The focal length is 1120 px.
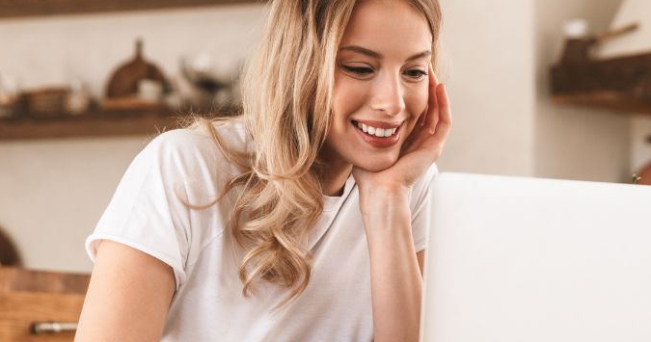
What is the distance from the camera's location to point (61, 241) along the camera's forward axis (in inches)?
163

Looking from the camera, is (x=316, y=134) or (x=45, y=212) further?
(x=45, y=212)

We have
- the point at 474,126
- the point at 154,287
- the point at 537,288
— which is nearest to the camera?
the point at 537,288

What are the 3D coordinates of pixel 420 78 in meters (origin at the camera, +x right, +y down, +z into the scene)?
(0.14, -0.13, 1.63)

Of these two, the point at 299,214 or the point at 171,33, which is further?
the point at 171,33

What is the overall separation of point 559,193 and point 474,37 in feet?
9.01

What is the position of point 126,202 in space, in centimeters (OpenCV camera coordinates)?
(-26, 4, 147)

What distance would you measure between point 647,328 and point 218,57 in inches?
117

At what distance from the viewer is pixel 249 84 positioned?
5.58ft

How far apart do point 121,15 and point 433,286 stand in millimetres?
3240

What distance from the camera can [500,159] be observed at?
3699mm

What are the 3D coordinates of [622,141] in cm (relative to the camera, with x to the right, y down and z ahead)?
(107, -11, 403)

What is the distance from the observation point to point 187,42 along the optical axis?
4047 millimetres

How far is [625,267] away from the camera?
111 centimetres

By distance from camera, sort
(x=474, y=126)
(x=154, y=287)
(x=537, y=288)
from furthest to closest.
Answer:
(x=474, y=126)
(x=154, y=287)
(x=537, y=288)

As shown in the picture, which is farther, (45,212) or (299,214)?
(45,212)

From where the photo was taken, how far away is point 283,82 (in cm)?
160

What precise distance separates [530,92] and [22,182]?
1.89m

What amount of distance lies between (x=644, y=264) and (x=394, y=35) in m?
0.56

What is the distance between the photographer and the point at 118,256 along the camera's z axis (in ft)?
4.66

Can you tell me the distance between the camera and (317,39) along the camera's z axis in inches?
61.2

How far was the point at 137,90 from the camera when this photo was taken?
156 inches

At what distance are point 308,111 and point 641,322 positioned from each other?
647 mm
